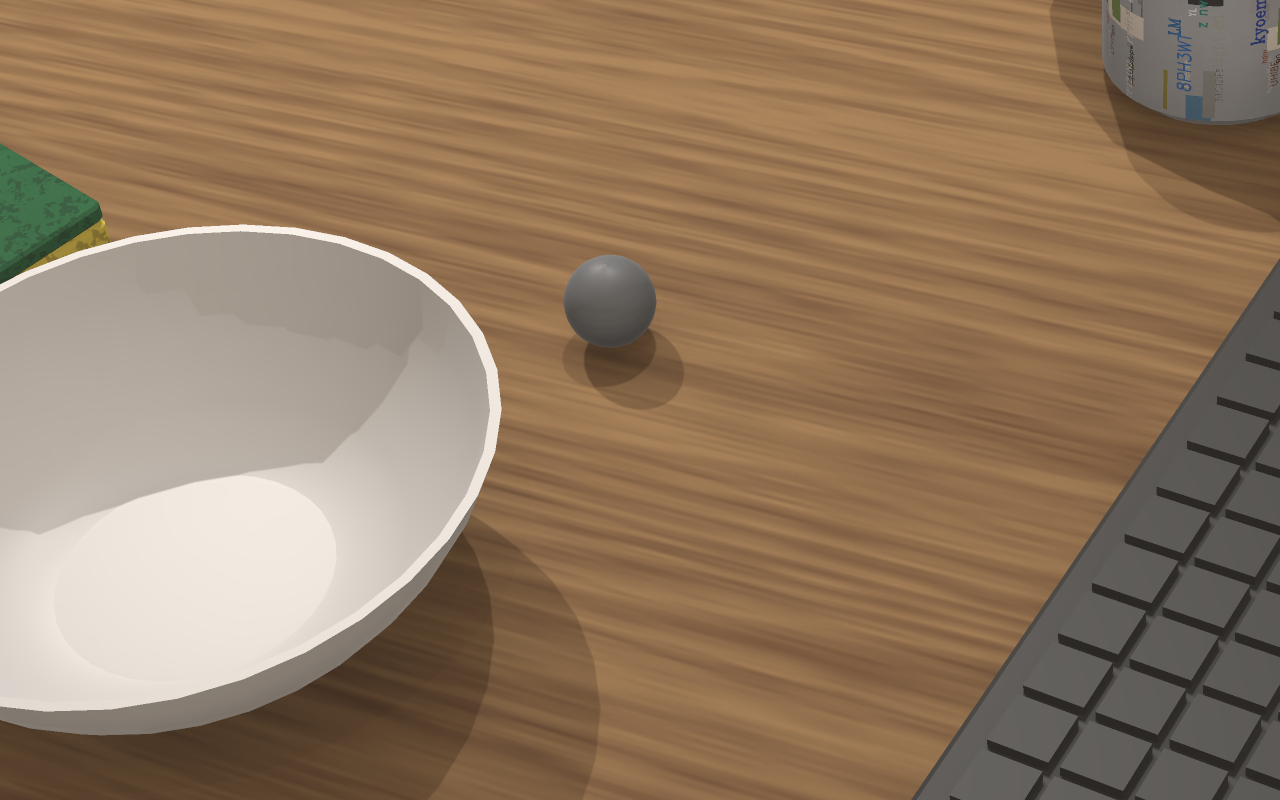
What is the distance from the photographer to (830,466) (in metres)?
0.753

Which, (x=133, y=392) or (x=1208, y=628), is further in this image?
(x=133, y=392)

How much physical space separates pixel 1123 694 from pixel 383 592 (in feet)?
0.587

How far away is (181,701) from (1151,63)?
14.34 inches

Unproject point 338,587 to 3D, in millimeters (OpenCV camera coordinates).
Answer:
(-80, 50, 734)

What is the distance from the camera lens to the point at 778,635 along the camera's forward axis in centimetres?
70.9

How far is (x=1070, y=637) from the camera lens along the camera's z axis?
2.209 feet

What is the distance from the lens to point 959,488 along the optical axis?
74.1cm

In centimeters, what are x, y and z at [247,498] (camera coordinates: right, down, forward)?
(-10.9, 2.7, 76.5)

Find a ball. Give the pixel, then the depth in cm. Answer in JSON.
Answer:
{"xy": [609, 301], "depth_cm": 78.2}

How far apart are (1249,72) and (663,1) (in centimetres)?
20.8

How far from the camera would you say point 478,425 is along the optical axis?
71.8 cm

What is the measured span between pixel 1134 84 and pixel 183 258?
0.962 ft

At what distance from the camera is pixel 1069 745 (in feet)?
2.140

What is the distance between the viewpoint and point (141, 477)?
776 mm

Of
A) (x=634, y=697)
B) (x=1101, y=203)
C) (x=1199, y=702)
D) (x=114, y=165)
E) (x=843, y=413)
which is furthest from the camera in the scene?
(x=114, y=165)

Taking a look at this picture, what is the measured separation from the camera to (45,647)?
0.730 metres

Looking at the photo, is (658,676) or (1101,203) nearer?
(658,676)
